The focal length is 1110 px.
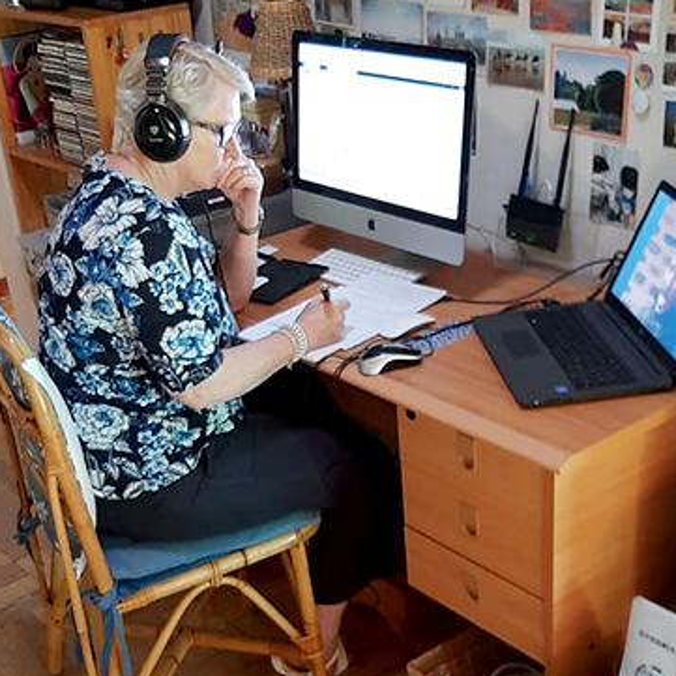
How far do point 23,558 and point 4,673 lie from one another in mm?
405

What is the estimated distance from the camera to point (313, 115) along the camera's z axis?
7.44ft

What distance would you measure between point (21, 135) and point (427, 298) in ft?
5.18

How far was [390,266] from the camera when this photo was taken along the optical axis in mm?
2226

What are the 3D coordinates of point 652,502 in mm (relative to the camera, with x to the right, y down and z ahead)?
(490, 256, 1747)

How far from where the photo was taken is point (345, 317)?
6.60 feet

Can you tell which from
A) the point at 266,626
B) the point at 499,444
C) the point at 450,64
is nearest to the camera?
the point at 499,444

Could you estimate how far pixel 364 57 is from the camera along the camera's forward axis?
83.3 inches

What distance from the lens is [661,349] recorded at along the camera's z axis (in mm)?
1737

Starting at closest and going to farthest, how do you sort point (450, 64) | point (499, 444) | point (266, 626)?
point (499, 444)
point (450, 64)
point (266, 626)

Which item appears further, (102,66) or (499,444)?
(102,66)

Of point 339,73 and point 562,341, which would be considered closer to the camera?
point 562,341

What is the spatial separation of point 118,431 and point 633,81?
1067mm

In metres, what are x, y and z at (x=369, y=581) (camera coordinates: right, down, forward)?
(0.06, 0.46, 2.14)

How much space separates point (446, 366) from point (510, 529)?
11.5 inches

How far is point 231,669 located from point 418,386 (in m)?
0.82

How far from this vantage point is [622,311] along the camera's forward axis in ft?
6.16

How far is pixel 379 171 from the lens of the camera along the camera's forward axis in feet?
7.09

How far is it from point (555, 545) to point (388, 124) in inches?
35.0

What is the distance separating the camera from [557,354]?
1795 mm

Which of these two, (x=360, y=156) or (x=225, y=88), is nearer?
(x=225, y=88)

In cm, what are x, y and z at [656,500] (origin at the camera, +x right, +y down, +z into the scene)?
(50, 25, 175)

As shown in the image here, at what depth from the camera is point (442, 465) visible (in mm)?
1762
